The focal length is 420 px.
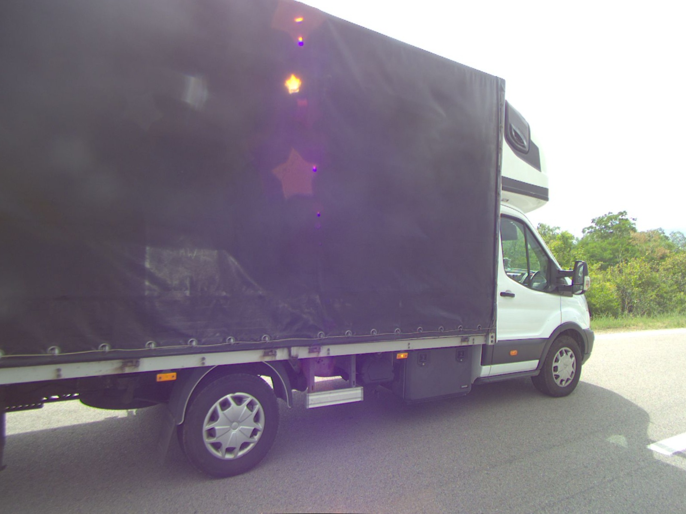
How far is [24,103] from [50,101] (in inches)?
4.6

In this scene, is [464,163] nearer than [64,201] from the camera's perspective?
No

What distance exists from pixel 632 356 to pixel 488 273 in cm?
446

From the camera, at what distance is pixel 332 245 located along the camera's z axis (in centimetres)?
308

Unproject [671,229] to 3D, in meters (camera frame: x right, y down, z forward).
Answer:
(46.73, -3.71, 62.53)

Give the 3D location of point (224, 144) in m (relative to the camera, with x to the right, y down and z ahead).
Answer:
(-0.74, -0.67, 2.60)

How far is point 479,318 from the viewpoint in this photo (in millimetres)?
4215

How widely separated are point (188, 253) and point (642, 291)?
23353mm

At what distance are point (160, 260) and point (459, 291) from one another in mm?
2550

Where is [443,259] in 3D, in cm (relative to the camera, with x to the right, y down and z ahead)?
(85, 2, 360)

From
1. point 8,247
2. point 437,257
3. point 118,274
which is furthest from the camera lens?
point 437,257

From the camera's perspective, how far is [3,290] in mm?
1984

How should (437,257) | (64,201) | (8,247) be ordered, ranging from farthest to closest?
(437,257) → (64,201) → (8,247)

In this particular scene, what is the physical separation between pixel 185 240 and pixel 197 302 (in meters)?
0.37

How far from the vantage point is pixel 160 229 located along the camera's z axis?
2412 mm

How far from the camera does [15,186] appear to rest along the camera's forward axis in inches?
79.4

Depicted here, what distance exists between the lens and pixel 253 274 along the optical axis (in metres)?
2.79

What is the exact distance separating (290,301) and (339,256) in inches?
20.3

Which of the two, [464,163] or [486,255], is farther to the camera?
[486,255]

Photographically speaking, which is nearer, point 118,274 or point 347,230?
point 118,274

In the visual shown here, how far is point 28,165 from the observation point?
6.73 ft

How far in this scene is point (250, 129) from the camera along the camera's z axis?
8.64 feet

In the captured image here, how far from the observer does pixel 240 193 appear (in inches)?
106
